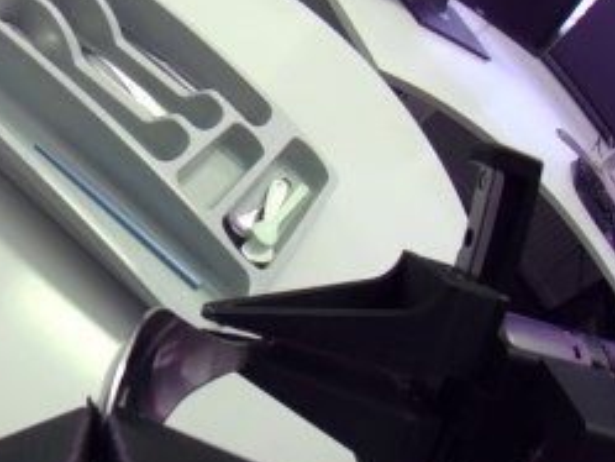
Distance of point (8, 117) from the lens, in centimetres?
I'd estimate 41 centimetres.
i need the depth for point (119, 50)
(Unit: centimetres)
It's 52 centimetres away.
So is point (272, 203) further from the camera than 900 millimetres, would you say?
No.
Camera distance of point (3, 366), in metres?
About 0.31 metres from the camera.
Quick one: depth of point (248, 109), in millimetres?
Roughly 577 millimetres from the viewpoint.
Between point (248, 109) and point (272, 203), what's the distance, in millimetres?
About 110 millimetres.
